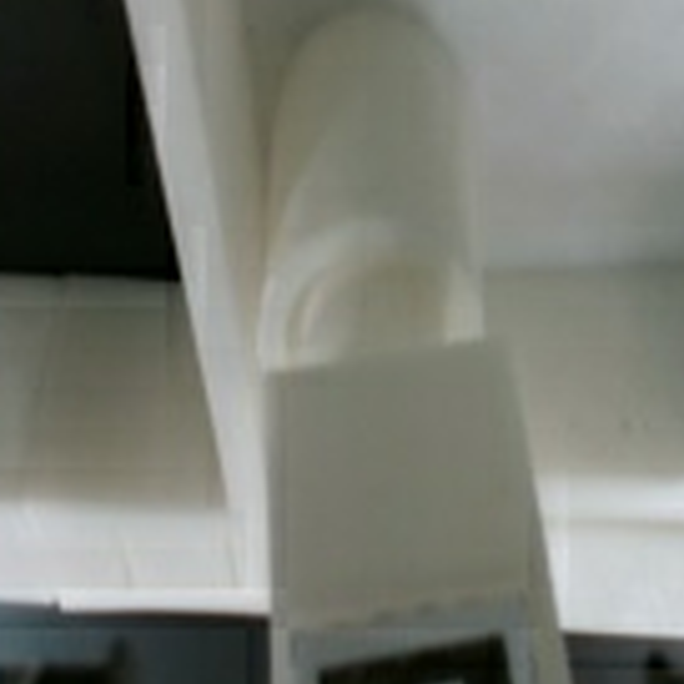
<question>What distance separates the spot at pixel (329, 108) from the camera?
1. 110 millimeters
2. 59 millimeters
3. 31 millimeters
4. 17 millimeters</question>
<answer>1</answer>
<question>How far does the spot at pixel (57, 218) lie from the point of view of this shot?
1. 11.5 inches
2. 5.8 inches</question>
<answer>2</answer>
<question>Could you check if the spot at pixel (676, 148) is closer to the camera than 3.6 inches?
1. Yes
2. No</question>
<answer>2</answer>
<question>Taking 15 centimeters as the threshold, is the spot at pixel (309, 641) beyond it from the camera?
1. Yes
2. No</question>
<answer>2</answer>
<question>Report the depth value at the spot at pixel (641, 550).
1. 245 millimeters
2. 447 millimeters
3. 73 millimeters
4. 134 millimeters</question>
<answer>4</answer>
